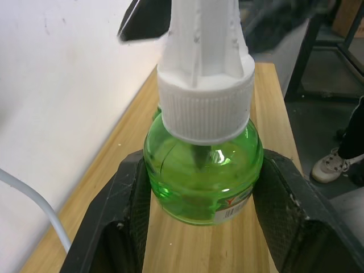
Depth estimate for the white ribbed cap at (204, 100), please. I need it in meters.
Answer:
0.054 m
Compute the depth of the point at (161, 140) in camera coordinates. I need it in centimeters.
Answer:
7.1 cm
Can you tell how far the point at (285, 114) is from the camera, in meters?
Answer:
0.392 m
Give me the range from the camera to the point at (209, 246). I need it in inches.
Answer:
9.8 in
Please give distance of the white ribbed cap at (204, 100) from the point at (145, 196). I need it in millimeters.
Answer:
41 mm
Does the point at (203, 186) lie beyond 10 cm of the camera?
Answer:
no
